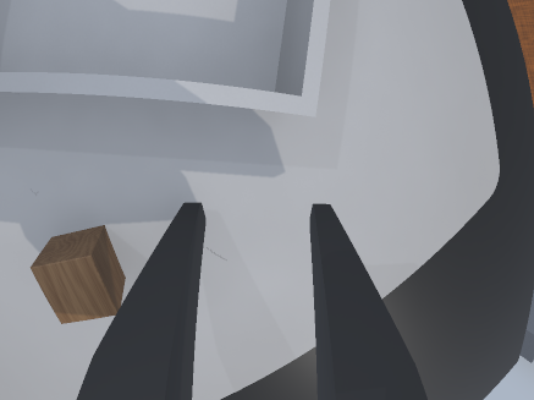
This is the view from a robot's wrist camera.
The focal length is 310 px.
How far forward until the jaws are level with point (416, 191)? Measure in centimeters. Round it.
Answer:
3 cm
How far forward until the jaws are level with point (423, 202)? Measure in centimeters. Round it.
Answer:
3 cm
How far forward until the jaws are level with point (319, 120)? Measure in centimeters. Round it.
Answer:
3 cm
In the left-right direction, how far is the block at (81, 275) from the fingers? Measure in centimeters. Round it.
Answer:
6 cm left
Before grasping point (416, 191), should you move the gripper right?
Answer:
yes
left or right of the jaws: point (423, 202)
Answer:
right
